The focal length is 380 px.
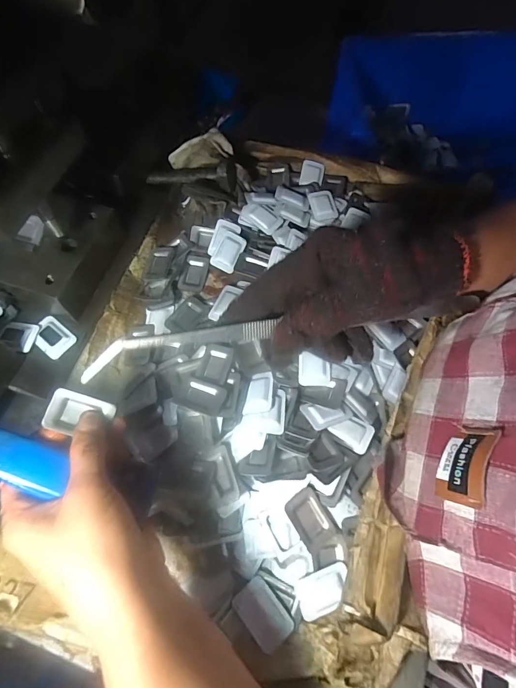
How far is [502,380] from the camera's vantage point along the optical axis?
23.2 centimetres

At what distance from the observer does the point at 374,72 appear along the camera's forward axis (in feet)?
2.357

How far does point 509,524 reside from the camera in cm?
19.3

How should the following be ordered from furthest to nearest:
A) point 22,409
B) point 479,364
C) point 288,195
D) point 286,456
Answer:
point 288,195, point 22,409, point 286,456, point 479,364

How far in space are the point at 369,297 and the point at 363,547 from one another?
172 mm

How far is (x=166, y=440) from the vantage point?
0.307m

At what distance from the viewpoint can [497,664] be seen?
186mm

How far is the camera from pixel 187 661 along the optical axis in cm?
19.8

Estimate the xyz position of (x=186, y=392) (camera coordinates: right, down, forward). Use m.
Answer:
(-0.060, 0.038, 0.320)

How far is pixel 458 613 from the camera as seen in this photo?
21.0 centimetres

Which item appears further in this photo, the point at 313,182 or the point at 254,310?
the point at 313,182

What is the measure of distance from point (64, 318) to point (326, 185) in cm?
32.0

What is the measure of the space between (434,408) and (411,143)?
68.2 centimetres

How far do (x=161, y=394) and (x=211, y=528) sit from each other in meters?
0.109

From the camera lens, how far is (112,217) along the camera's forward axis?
0.347 metres

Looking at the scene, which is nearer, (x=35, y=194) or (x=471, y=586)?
(x=471, y=586)

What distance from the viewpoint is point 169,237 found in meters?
0.401

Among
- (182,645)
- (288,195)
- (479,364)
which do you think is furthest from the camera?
(288,195)

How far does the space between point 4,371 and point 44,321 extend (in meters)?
0.052

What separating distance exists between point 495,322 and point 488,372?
1.32 inches

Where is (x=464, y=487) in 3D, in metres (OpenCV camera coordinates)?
(0.109, 0.075, 0.214)

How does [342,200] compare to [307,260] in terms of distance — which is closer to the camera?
[307,260]

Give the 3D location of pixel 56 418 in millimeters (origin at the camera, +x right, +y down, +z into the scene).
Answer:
(-129, 46, 246)
